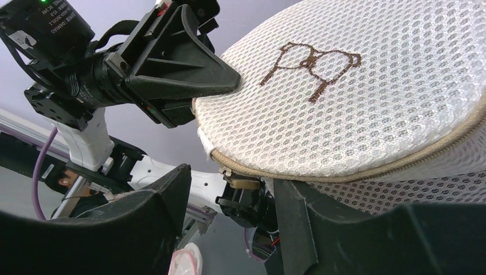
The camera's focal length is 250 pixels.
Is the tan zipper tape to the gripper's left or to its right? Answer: right
